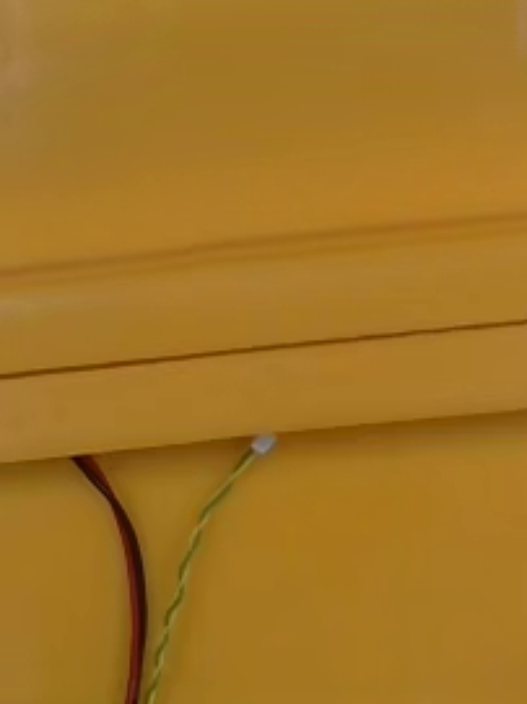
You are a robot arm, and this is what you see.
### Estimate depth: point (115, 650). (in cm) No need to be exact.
It's roughly 25 cm from the lens.

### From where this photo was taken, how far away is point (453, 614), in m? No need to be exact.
Estimated at 0.25 m.

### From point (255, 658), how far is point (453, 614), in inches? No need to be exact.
Best guess: 2 in.

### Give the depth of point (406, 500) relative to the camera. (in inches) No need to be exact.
It's 10 in away.

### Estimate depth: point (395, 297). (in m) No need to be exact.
Around 0.18 m.

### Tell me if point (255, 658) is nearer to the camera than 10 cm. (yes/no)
No

